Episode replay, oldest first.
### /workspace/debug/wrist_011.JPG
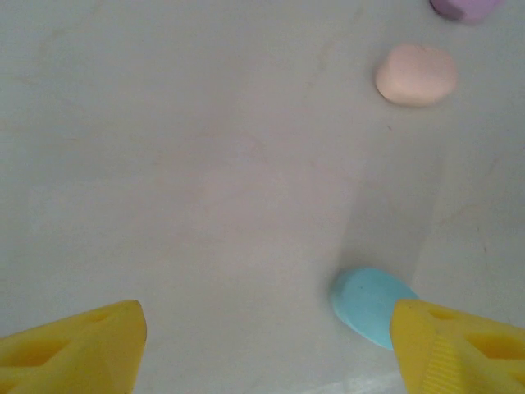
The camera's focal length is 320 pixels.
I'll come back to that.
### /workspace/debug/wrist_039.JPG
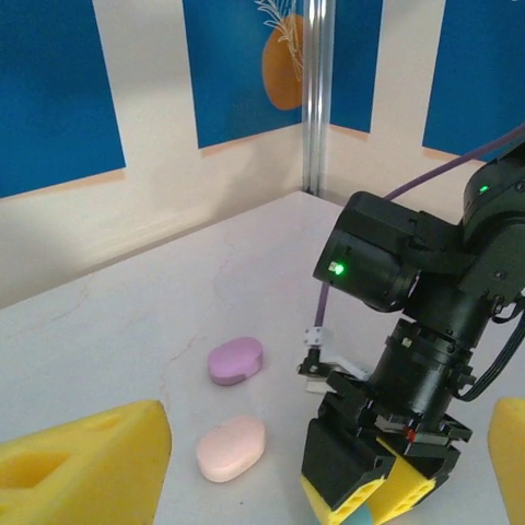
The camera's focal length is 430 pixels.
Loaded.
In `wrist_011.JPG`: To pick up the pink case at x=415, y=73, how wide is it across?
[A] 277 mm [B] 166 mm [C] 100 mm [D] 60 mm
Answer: [D]
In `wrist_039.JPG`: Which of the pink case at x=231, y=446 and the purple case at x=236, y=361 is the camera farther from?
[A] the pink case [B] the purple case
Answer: [B]
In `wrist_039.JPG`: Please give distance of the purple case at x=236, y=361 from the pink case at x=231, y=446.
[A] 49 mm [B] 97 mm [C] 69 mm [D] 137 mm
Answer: [B]
